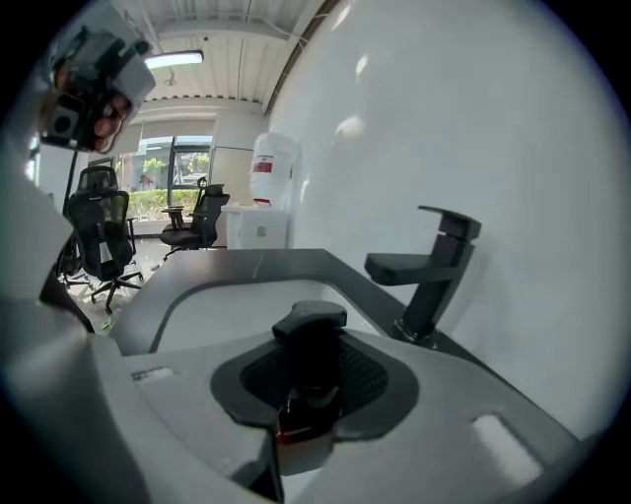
Find a bottle. Give the pixel, then the depth in millimetres.
(314, 358), 96 mm
For this image, determine the depth of the spot at (253, 211). Report lengths in millimetres. Leave out the unit.
803
Which sits closer to the camera, the spot at (241, 183) or the spot at (195, 322), in this frame?
spot at (195, 322)
